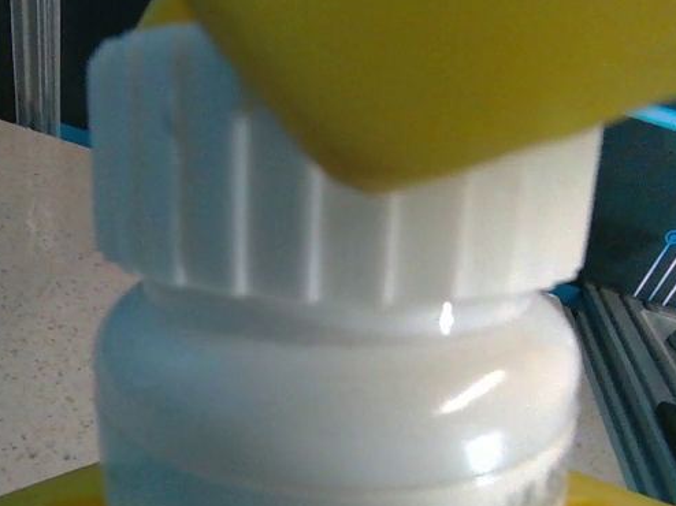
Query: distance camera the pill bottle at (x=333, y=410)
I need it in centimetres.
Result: 4.7 centimetres
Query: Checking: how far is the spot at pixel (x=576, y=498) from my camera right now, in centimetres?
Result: 7.3 centimetres
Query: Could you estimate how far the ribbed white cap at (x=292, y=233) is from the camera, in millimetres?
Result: 47 millimetres
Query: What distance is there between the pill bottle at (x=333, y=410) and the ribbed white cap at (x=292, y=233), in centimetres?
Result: 1.6 centimetres
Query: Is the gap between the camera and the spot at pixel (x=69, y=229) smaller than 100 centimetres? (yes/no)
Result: yes
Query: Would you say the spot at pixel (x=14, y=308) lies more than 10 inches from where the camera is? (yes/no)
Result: yes
